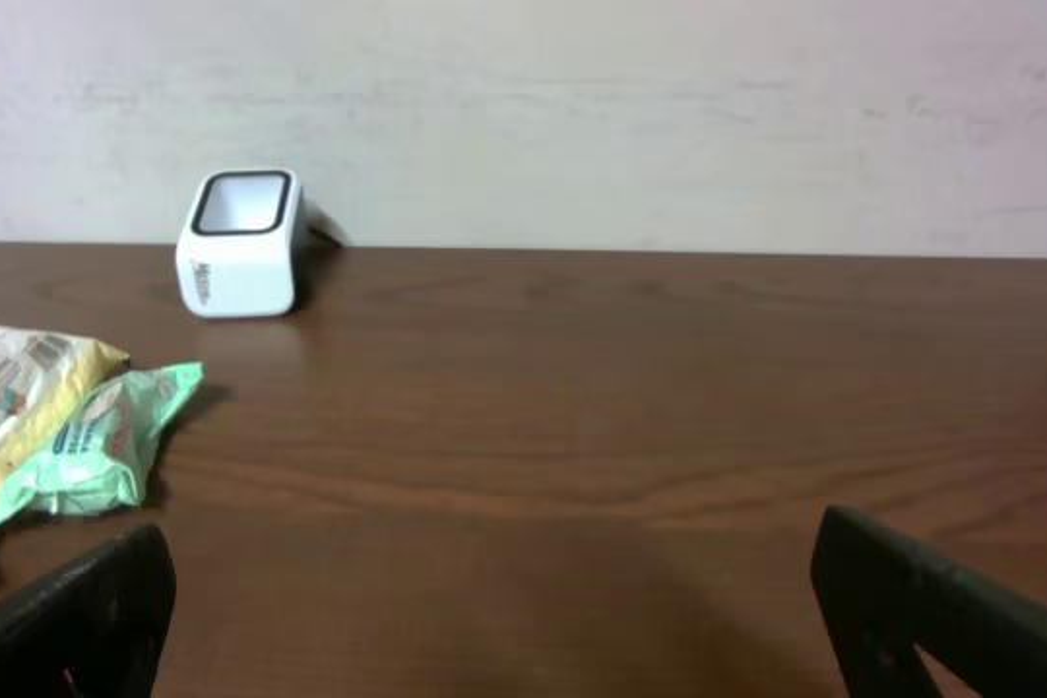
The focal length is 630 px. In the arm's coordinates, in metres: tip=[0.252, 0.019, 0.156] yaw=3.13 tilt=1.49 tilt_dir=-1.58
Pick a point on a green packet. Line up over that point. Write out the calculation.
Green packet: pixel (84, 475)
Going straight down, the gripper lands: below the picture
Error right in the picture ≈ -0.197 m
Error up in the picture ≈ 0.169 m
Picture right, in the arm's axes = (cos(yaw), sin(yaw)) = (cos(3.13), sin(3.13)) = (-1.000, 0.012)
Picture up, in the arm's axes = (-sin(yaw), cos(yaw)) = (-0.012, -1.000)
Move = error right × picture right + error up × picture up = -0.197 × (-1.000, 0.012) + 0.169 × (-0.012, -1.000) = (0.195, -0.171) m
Goal = tip + move = (0.252, 0.019) + (0.195, -0.171) = (0.447, -0.152) m
Length of the move = √(0.195² + (-0.171)²) = 0.259 m
Lined up to begin with (within 0.02 m)? 0.259 ≥ 0.02, so no
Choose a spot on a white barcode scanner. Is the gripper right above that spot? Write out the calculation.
White barcode scanner: pixel (243, 241)
Going straight down, the gripper lands: below the picture
Error right in the picture ≈ -0.181 m
Error up in the picture ≈ 0.383 m
Picture right, in the arm's axes = (cos(yaw), sin(yaw)) = (cos(3.13), sin(3.13)) = (-1.000, 0.012)
Picture up, in the arm's axes = (-sin(yaw), cos(yaw)) = (-0.012, -1.000)
Move = error right × picture right + error up × picture up = -0.181 × (-1.000, 0.012) + 0.383 × (-0.012, -1.000) = (0.176, -0.385) m
Goal = tip + move = (0.252, 0.019) + (0.176, -0.385) = (0.428, -0.366) m
Length of the move = √(0.176² + (-0.385)²) = 0.423 m
Lined up (within 0.02 m)? 0.423 ≥ 0.02, so no
